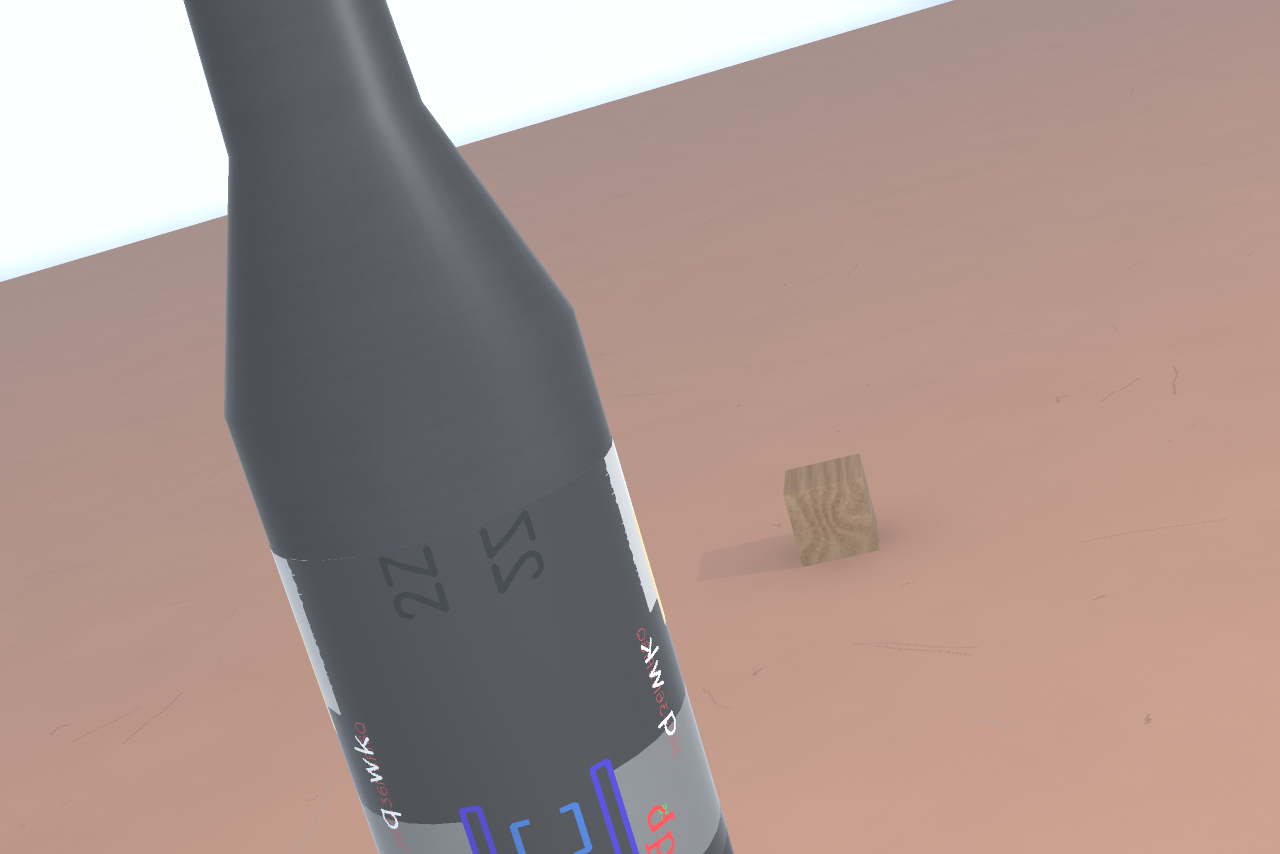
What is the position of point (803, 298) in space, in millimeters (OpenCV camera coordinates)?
(94, -74, 929)

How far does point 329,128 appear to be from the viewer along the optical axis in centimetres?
24.5

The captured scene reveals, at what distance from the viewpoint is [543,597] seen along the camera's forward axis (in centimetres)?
25.3

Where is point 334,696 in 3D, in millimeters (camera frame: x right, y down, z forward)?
(-50, 44, 265)

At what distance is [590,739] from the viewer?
0.849ft

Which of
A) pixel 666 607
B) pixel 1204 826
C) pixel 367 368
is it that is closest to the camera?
pixel 367 368

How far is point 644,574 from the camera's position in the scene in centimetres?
27.3

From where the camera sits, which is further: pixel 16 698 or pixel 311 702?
pixel 16 698

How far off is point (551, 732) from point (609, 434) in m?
0.051

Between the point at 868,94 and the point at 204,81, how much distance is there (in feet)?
6.098

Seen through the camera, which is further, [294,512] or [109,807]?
[109,807]

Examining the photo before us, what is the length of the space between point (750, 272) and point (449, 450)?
827 mm

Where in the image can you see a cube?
[831,510]

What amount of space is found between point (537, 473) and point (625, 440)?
19.04 inches

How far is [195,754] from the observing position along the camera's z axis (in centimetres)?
51.0

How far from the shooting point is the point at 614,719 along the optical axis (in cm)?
26.1

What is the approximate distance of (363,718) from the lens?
0.261 meters

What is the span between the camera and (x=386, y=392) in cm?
24.1
